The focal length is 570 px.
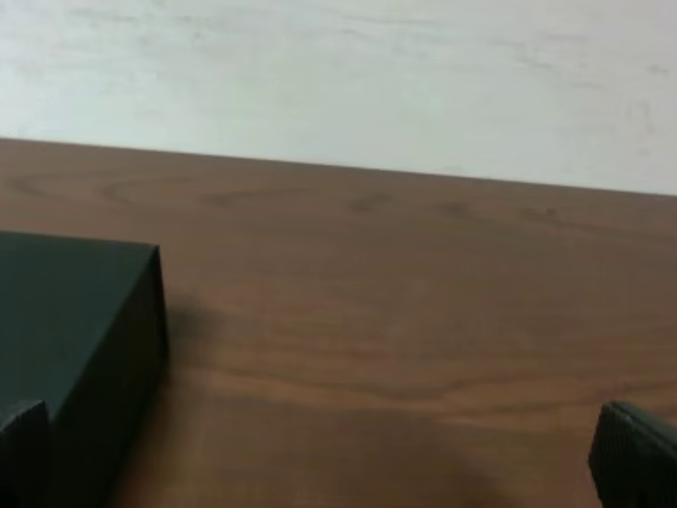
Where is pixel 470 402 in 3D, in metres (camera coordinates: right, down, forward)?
(0.078, 0.088, 0.340)

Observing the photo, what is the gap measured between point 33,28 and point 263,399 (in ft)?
1.504

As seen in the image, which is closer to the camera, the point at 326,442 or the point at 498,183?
the point at 326,442

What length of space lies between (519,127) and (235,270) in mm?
327

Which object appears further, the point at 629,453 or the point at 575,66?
the point at 575,66

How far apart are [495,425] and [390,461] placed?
2.70 inches

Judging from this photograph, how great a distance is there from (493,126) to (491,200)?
0.250 feet

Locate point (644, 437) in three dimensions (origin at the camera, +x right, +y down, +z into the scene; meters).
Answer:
(0.044, 0.027, 0.084)

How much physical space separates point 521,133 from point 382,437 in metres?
0.382

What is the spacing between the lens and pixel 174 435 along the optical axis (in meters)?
0.302

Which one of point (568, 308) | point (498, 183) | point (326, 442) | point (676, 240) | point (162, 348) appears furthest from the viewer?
point (498, 183)

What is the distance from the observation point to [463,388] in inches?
13.73

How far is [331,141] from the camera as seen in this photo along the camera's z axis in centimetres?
58.8

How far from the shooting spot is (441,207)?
551mm

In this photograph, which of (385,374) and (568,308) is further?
(568,308)

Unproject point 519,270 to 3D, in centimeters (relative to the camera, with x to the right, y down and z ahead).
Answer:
(14.8, 1.3, 46.7)

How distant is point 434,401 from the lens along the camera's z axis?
33.8cm

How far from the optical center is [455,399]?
0.341 m

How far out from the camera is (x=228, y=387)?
33.4 cm

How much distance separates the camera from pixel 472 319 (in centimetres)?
40.9

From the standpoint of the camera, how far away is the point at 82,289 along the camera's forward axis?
10.62 inches

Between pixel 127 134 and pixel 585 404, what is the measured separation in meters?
0.503

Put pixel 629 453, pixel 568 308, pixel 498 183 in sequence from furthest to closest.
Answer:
pixel 498 183 > pixel 568 308 > pixel 629 453
